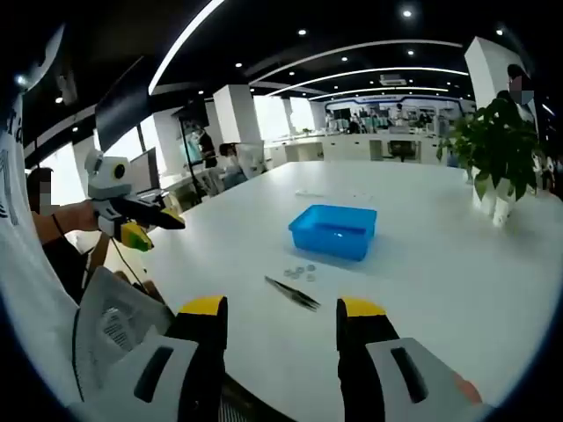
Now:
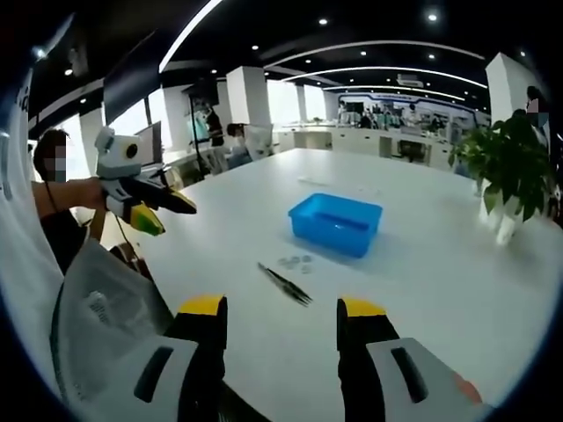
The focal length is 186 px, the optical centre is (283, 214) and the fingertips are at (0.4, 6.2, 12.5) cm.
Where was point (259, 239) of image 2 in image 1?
[262, 254]
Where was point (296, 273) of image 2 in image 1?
[302, 282]
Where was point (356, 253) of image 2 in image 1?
[356, 257]
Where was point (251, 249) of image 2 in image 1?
[255, 264]
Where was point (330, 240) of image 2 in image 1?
[330, 248]
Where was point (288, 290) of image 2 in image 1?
[296, 298]
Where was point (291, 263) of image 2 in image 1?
[296, 273]
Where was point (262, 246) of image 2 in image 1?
[266, 260]
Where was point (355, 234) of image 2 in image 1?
[354, 239]
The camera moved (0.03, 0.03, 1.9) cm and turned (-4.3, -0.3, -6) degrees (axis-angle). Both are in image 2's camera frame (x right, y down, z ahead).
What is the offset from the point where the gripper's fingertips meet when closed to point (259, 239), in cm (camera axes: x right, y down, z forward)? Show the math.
Match in image 1: (262, 254)
Lens distortion: small
Corrected for the turn = (262, 254) rotated by (4.3, 0.3, 6) degrees = (260, 237)
Parallax in y = 237 - 239 = -2 px, too small to triangulate
Estimated depth ≈ 38.7 cm
Right of the camera = (x - centre x) × depth / focal length = (259 - 283) × 38.7 / 186 = -5.0 cm
Down from the camera = (y - centre y) × depth / focal length = (239 - 214) × 38.7 / 186 = 5.2 cm
Offset = (right, down, depth) - fingertips = (-5.0, 5.2, 38.7) - (0.4, 6.2, 12.5) = (-5.4, -1.0, 26.2) cm
Between the fingers? no
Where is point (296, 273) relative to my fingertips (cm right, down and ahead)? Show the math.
Match in image 1: (302, 282)
Lens distortion: small
Corrected for the turn = (302, 282) rotated by (4.3, 0.3, 6) degrees = (296, 268)
Parallax in y = 268 - 273 = -5 px, too small to triangulate
Estimated depth ≈ 29.3 cm
Right of the camera ≈ 2.2 cm
Down from the camera ≈ 9.7 cm
Offset = (right, down, depth) - fingertips = (2.2, 9.7, 29.3) - (0.4, 6.2, 12.5) = (1.8, 3.5, 16.8) cm
Between the fingers? no
